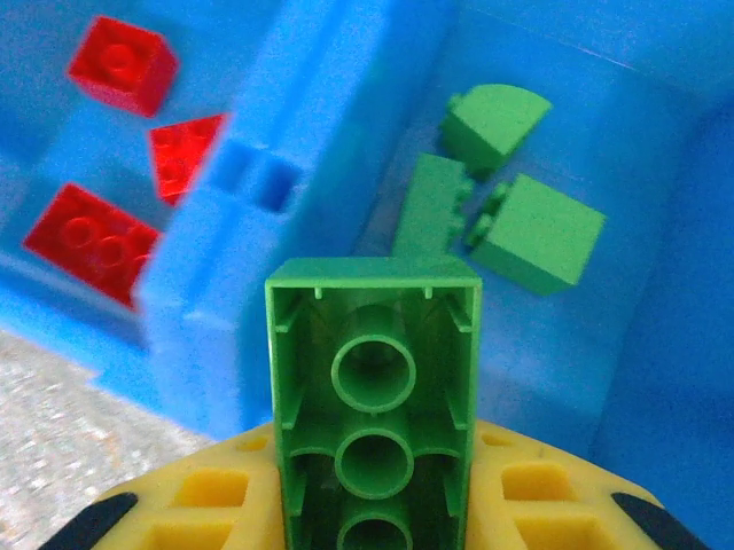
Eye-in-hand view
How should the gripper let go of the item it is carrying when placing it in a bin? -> Lower it into the bin, then open gently
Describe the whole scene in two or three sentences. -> A gripper with yellow fingers holds a green toy brick with its hollow underside facing the camera. Behind it are blue bins, with red bricks on the left side and green bricks on the right. A speckled light grey surface shows at the lower left.
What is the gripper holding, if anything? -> A green toy brick
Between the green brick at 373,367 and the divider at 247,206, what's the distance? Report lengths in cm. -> about 4.1 cm
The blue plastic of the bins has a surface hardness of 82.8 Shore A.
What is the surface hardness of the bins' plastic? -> 82.8 Shore A
